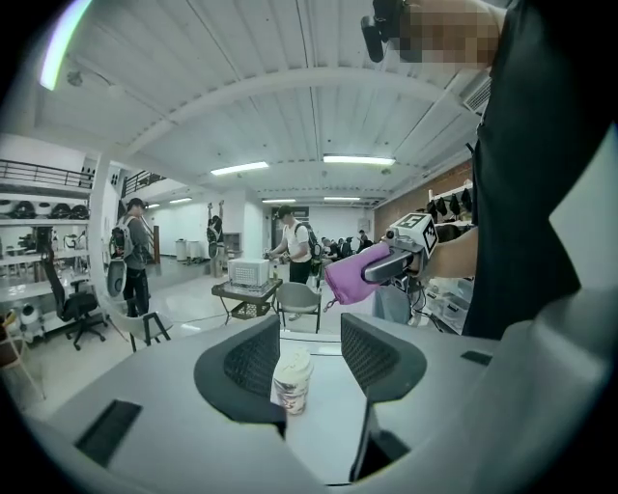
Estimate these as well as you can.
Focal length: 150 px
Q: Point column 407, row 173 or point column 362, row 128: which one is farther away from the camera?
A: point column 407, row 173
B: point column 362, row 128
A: A
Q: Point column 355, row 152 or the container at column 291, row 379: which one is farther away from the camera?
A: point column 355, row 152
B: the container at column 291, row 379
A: A
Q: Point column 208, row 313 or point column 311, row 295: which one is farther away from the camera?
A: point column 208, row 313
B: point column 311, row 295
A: A
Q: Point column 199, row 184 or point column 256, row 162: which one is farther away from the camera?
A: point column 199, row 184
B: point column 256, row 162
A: A
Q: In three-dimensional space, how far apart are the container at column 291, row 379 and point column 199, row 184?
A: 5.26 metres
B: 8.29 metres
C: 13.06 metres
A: A
